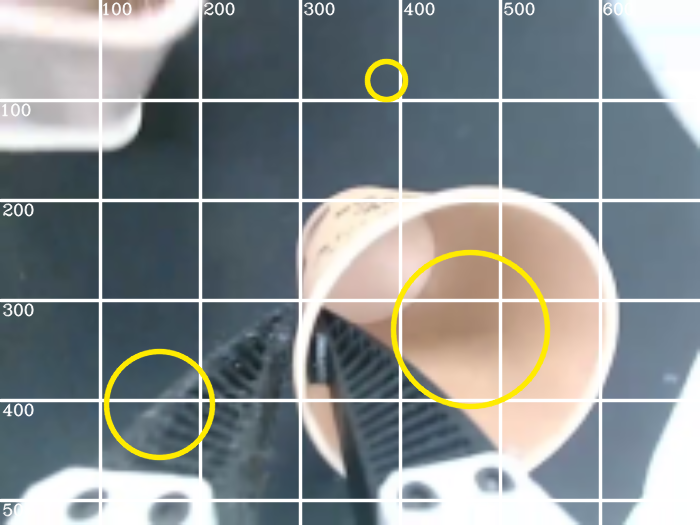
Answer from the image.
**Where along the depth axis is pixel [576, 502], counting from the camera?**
390 mm

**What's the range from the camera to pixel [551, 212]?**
128 mm

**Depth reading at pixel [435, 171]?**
312 mm

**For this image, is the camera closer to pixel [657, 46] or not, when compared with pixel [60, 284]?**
No

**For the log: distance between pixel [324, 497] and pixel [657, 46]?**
408 mm

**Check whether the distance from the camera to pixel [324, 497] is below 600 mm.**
Yes

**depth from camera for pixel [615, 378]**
395 mm

